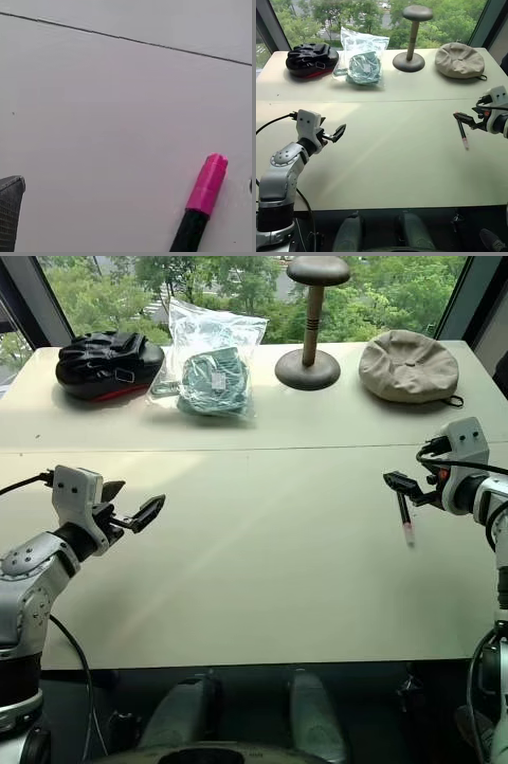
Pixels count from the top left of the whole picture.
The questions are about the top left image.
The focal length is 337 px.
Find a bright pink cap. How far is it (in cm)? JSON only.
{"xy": [210, 181], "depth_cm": 16.6}
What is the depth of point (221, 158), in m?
0.17
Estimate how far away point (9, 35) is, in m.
0.24
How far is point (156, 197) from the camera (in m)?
0.17
